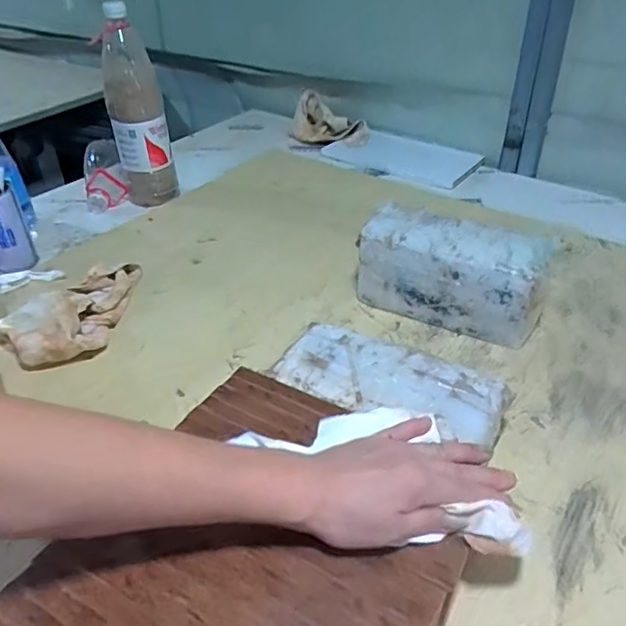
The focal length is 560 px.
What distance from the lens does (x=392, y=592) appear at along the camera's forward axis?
357 millimetres

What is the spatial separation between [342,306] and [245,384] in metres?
0.211

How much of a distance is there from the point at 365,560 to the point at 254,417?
15.3cm

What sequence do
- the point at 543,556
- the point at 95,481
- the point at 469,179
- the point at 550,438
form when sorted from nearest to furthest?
the point at 95,481 < the point at 543,556 < the point at 550,438 < the point at 469,179

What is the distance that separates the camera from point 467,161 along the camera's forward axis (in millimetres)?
1053

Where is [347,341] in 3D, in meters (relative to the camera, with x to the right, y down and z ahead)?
(0.034, 0.028, 0.542)

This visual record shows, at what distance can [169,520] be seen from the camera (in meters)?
0.337

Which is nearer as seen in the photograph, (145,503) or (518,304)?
(145,503)

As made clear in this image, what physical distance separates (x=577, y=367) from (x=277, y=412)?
33.6 centimetres

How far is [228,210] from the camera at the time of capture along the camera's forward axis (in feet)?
2.921

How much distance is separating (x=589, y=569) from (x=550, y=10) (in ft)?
2.721

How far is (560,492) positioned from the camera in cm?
48.3

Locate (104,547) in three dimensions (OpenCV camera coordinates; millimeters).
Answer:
(-142, 160, 380)

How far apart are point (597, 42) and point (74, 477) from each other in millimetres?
941

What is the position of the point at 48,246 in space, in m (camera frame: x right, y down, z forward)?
(-0.426, -0.107, 0.899)

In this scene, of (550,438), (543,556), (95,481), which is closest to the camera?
(95,481)

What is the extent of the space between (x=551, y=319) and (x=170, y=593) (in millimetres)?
501

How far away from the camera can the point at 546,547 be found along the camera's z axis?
17.50 inches

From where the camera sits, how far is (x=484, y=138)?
1217mm

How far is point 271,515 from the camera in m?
0.348

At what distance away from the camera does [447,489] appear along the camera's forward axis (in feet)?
1.242

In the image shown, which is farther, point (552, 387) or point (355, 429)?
point (552, 387)

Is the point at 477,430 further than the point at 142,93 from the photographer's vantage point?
No
